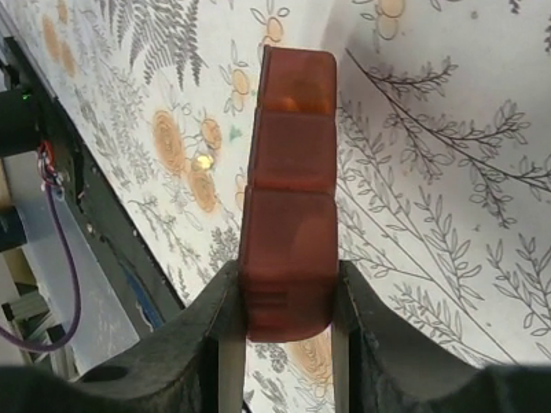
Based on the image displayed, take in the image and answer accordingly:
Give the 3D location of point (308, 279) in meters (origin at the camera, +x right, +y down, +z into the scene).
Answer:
(0.007, 0.016, 0.121)

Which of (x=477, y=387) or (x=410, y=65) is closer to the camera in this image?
(x=477, y=387)

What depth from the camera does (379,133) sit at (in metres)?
0.18

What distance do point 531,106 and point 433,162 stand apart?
1.45 inches

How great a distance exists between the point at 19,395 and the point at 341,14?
0.17 meters

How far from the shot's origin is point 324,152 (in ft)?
0.46

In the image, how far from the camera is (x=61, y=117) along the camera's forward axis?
0.50 metres

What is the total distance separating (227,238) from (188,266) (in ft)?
0.23

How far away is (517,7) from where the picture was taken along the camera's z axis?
0.13 metres

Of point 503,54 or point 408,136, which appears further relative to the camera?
point 408,136

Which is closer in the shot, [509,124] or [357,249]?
[509,124]

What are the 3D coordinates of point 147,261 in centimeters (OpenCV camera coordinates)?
(-10.0, 4.3, 42.4)

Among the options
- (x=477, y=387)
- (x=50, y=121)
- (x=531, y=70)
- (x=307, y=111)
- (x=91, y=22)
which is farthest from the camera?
(x=50, y=121)

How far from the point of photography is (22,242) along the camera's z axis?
924 mm

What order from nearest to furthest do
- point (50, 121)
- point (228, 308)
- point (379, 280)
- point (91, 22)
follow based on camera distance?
1. point (228, 308)
2. point (379, 280)
3. point (91, 22)
4. point (50, 121)

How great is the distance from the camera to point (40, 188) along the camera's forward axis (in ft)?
2.26

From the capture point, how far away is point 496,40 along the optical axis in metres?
0.14

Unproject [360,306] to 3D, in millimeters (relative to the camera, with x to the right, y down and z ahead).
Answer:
(17, 20, 105)

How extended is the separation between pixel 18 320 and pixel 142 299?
6.995ft

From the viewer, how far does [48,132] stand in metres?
0.53

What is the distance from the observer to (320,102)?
0.15m

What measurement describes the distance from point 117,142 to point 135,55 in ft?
0.30

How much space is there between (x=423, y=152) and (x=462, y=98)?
0.02 m
